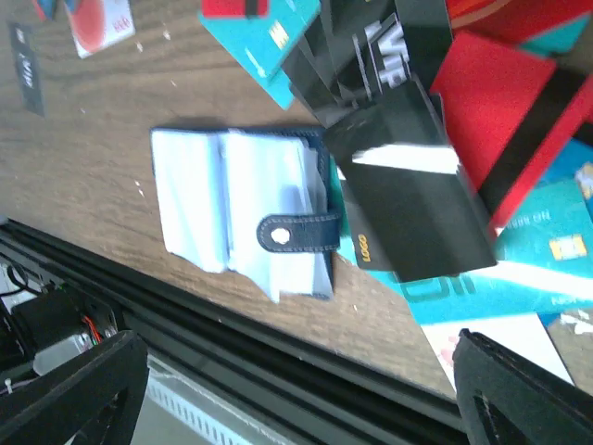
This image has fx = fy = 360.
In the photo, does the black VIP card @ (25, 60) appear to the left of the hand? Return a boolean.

true

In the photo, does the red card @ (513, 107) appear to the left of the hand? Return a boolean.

false

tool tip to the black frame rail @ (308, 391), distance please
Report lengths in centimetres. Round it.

around 19 centimetres

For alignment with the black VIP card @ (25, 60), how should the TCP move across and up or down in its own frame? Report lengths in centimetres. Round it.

left 28 centimetres, up 7 centimetres

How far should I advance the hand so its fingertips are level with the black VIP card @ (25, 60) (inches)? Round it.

around 13 inches

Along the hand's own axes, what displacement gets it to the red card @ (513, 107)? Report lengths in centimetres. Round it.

right 8 centimetres, up 5 centimetres, forward 8 centimetres

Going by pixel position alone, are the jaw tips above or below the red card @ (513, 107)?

below

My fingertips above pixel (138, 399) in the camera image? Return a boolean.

true

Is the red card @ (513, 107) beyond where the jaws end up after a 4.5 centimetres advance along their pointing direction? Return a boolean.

true

